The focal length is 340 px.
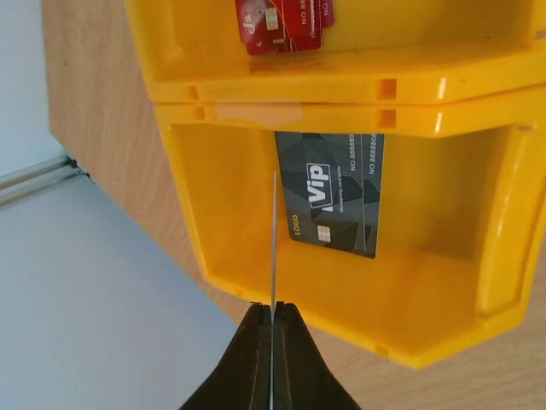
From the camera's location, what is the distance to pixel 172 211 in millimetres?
355

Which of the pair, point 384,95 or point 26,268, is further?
point 26,268

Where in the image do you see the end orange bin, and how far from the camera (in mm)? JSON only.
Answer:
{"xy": [222, 213], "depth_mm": 212}

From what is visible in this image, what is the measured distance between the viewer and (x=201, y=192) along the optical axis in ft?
0.646

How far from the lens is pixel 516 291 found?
0.154 metres

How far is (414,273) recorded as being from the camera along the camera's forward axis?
19.0 centimetres

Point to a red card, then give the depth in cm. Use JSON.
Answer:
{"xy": [286, 21], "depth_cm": 18.1}

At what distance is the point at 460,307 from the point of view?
6.57 inches

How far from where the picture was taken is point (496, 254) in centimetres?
14.3

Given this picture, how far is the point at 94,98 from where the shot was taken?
1.127 ft

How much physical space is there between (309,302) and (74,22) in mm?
324

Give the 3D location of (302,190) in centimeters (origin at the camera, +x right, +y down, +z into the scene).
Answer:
(2.0, -0.7, 20.7)

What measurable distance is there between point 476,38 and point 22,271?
1.593 feet

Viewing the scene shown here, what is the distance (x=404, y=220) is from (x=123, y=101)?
27.2 centimetres

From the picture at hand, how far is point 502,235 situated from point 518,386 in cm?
14.8

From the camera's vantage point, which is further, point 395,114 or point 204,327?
point 204,327

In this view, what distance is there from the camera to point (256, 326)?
0.077 m

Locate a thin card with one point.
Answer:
[273,239]

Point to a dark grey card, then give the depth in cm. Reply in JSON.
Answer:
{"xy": [333, 192], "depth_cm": 19.6}

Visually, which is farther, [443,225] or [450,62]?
[443,225]

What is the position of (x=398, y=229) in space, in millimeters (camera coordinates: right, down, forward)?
(80, 17, 207)
